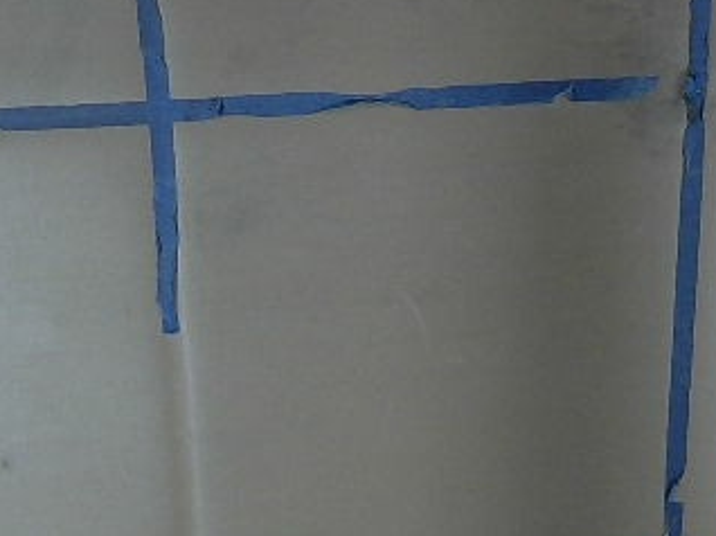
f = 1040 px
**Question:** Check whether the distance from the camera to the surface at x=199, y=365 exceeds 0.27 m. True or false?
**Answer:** true

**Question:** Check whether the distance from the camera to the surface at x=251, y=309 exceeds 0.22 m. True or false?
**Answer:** true

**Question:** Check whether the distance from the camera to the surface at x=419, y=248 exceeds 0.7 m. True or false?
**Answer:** false

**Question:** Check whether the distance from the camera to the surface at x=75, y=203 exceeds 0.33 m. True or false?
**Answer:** true

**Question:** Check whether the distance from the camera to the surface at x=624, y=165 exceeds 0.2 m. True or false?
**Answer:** true

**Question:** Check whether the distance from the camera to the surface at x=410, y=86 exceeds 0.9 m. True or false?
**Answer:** false

